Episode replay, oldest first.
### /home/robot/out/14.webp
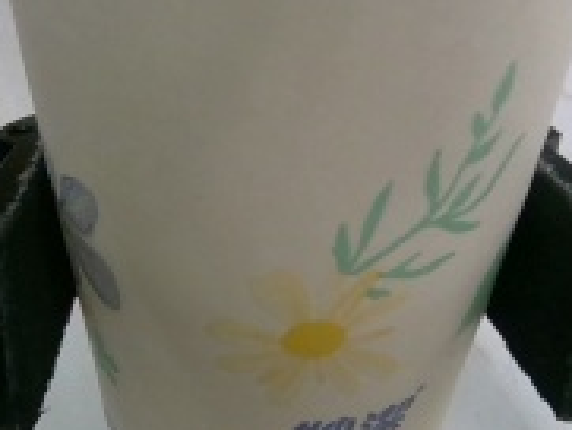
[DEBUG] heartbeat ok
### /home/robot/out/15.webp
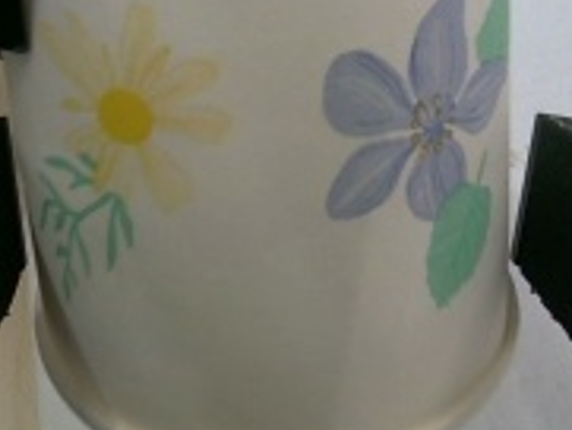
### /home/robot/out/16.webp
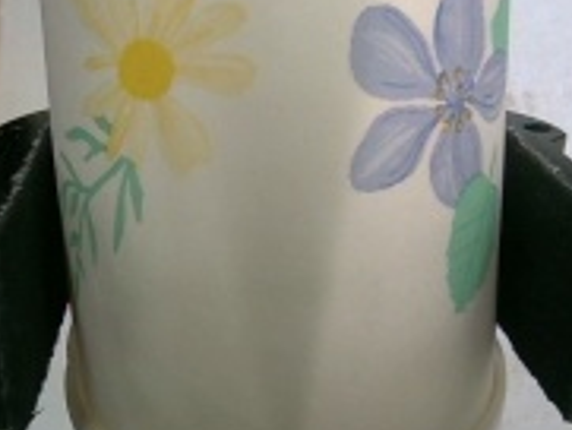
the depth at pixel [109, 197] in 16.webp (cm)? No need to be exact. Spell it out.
eight centimetres
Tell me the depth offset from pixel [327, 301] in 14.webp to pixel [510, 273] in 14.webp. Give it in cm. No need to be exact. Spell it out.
two centimetres
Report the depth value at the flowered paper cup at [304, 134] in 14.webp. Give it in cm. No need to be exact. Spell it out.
six centimetres
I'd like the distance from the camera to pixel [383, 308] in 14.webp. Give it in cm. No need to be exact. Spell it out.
eight centimetres
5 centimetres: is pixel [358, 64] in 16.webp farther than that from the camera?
yep
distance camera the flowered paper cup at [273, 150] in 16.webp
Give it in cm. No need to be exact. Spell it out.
seven centimetres
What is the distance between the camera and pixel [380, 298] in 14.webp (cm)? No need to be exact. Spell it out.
eight centimetres
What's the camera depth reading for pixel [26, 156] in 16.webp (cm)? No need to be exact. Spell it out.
nine centimetres
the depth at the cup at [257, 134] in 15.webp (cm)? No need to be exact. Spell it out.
eight centimetres
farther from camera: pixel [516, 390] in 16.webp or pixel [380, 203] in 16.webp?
pixel [516, 390] in 16.webp
